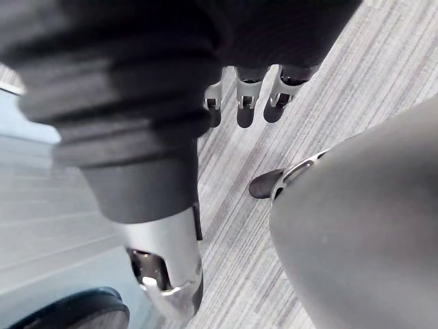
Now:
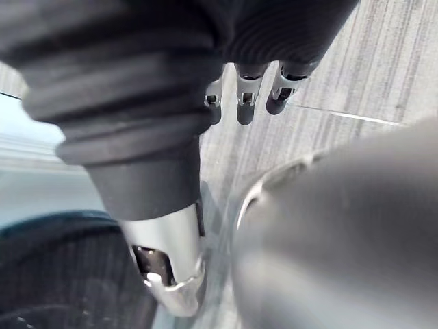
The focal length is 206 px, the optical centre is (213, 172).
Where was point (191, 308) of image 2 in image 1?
on the gripper
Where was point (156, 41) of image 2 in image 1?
on the gripper
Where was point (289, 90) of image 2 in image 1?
on the gripper
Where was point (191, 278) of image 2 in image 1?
on the gripper
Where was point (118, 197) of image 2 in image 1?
on the gripper
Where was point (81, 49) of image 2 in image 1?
on the gripper
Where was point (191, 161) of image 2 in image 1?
on the gripper
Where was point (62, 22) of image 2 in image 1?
on the gripper
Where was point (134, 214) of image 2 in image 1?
on the gripper
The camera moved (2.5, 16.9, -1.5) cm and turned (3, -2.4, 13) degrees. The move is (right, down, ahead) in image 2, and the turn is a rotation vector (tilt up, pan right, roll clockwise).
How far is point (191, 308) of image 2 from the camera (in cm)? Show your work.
In image 1: it moves with the camera, so can't triangulate
Depth ≈ 8.0 cm
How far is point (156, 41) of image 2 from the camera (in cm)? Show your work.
In image 1: it moves with the camera, so can't triangulate
Depth ≈ 4.3 cm
